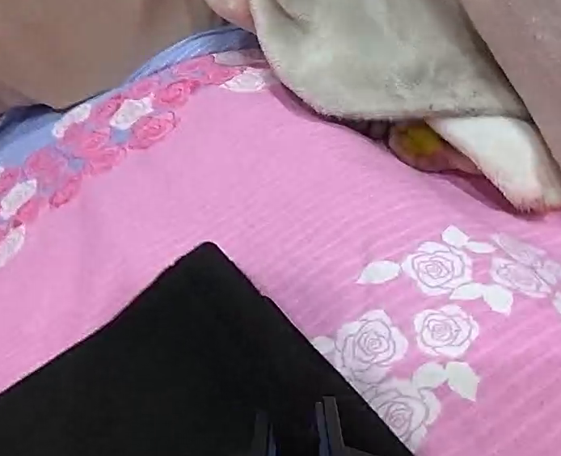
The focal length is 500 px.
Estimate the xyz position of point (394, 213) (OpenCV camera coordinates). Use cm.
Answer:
(4.6, -0.7, 19.9)

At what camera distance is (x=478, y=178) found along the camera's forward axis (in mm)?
241

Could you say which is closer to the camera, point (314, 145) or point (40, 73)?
point (314, 145)

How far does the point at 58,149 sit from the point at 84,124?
0.03 m

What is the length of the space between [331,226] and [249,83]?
0.495 feet

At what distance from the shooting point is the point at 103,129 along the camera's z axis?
34.3 centimetres

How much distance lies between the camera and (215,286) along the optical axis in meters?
0.19

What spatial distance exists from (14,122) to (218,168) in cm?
26.6

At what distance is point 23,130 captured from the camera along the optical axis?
0.39 meters

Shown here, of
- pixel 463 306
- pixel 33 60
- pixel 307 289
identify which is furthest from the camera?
pixel 33 60

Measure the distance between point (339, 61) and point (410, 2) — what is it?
4.9 centimetres

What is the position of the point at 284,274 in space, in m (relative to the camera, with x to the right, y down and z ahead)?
(0.002, 0.018, 0.193)

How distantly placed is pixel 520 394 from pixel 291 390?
6.8 cm

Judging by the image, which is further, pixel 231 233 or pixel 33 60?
pixel 33 60

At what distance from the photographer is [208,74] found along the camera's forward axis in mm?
338

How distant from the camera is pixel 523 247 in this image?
191mm

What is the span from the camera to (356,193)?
0.21 meters

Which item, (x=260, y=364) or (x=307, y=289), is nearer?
(x=260, y=364)

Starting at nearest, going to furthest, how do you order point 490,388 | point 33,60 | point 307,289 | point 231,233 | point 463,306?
1. point 490,388
2. point 463,306
3. point 307,289
4. point 231,233
5. point 33,60

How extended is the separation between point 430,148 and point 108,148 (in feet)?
0.67

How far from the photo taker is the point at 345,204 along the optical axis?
21.0 cm

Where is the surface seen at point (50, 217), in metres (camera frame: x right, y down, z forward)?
(-0.146, -0.010, 0.296)

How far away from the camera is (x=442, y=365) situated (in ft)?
0.47
